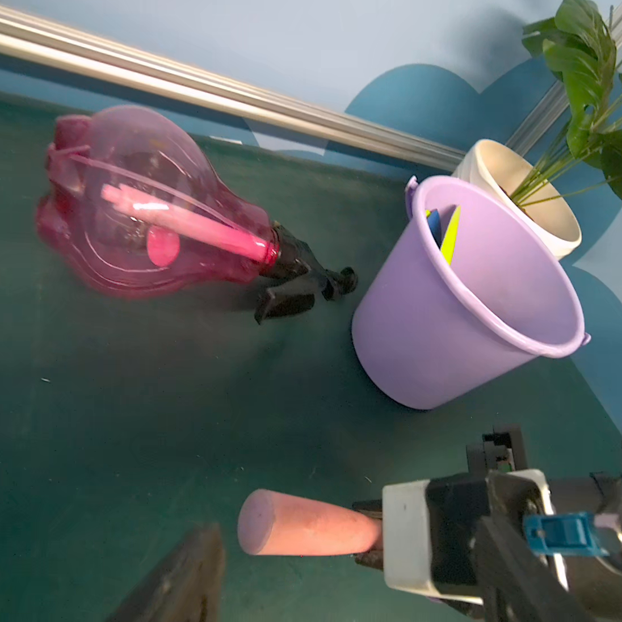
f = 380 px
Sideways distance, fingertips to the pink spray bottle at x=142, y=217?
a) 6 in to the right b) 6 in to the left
b
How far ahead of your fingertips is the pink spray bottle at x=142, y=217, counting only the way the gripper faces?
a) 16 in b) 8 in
b
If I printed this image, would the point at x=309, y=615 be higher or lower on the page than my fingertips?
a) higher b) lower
b
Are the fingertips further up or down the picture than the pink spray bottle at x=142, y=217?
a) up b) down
b
